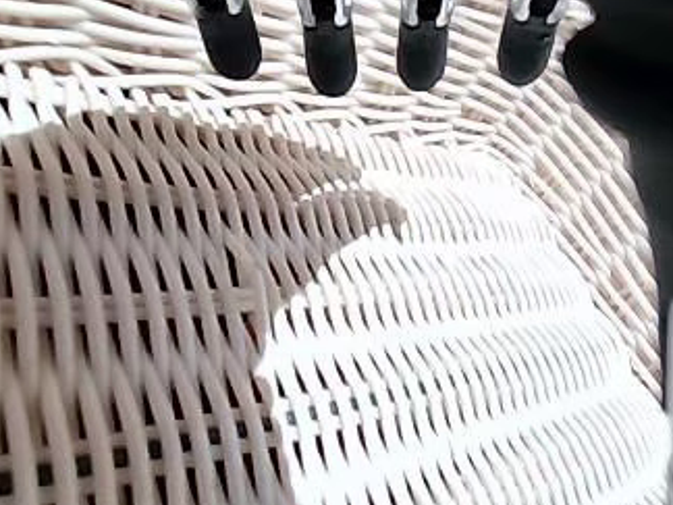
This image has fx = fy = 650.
In this photo, of the surface at (204,383) and the surface at (539,173), the more distant one is the surface at (539,173).
In this photo, of the surface at (206,343) and the surface at (661,271), the more distant one is the surface at (206,343).
In this photo, of the surface at (92,435) and the surface at (138,52), the more distant one is the surface at (138,52).
The camera is separated from the surface at (557,148) by 0.267 m.
Measured in 3D, the distance from the surface at (92,435) to the surface at (138,52) is 0.102 m.
The actual distance between the surface at (539,173) and the surface at (557,148) is close to 0.012 m.
The distance separating the surface at (661,271) and the surface at (204,383) is roughly 0.096 m.
